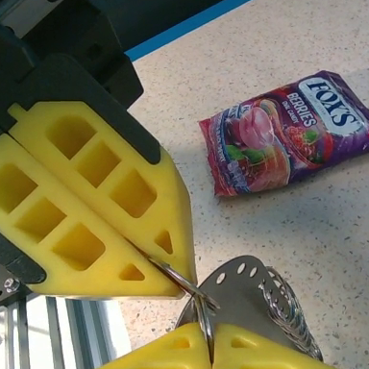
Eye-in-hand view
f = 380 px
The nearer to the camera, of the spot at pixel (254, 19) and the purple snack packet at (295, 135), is the purple snack packet at (295, 135).
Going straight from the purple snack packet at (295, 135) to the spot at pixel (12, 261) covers 28.5 centimeters.
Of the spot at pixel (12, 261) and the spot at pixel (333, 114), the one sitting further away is the spot at pixel (333, 114).
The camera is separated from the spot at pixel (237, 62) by 50.6 centimeters.
